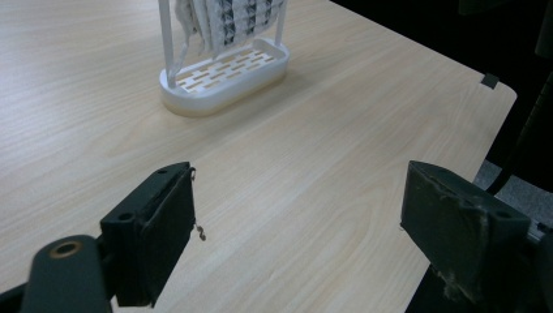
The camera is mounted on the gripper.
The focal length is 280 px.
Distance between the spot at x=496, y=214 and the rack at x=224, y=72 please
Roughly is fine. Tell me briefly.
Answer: I get 305 millimeters.
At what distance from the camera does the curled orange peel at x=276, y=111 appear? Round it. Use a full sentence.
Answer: I can't tell, because I don't see any curled orange peel.
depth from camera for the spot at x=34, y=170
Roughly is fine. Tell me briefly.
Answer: The depth is 214 millimeters.
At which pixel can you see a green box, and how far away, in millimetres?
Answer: This photo doesn't show any green box.
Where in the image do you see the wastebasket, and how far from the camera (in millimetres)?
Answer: I can't spot any wastebasket.
